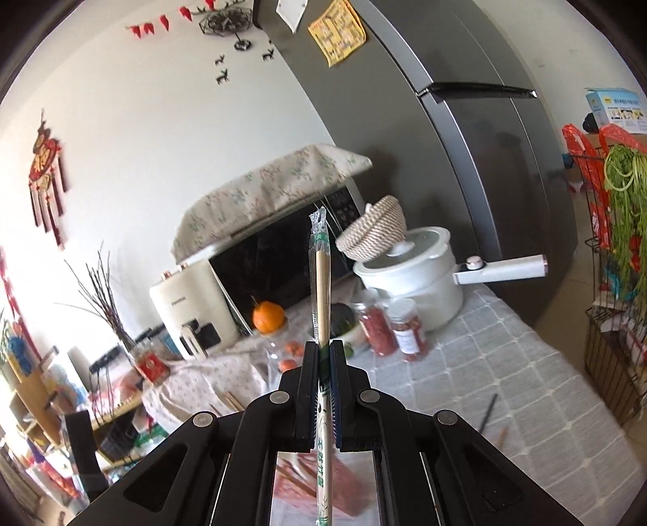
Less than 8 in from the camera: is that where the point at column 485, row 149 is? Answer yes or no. No.
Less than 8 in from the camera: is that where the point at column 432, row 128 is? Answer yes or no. No.
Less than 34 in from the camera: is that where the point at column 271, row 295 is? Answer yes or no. Yes.
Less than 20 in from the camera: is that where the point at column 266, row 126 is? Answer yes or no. No.
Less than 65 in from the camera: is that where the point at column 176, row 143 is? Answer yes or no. Yes.
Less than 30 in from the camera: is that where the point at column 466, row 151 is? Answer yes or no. Yes.
